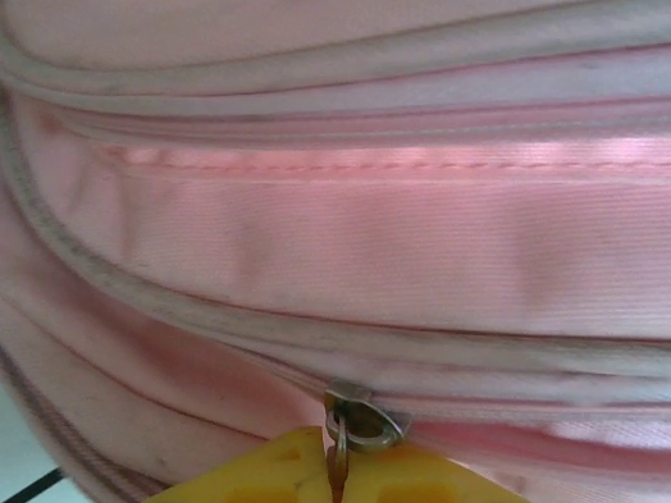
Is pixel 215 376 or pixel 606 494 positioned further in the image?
pixel 215 376

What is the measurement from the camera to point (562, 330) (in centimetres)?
7.7

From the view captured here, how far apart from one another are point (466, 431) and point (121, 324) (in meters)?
0.08

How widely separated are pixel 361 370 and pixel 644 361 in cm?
4.2

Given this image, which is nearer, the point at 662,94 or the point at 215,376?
the point at 662,94

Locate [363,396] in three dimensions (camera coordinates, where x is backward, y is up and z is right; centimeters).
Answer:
(-8.4, -2.4, 0.5)

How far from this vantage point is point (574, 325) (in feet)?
0.25

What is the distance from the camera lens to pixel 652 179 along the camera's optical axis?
0.250 feet

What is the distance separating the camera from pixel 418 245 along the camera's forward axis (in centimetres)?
8.6

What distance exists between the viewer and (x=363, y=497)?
0.07 metres

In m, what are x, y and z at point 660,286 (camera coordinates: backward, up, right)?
(-0.074, -0.005, 0.047)

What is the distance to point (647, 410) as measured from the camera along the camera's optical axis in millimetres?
76

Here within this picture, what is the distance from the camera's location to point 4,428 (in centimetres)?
14.5

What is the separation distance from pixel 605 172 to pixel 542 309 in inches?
0.90

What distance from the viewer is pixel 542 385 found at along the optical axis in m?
0.08

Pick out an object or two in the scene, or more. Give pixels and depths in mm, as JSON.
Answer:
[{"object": "backpack", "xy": [427, 218], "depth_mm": 86}]
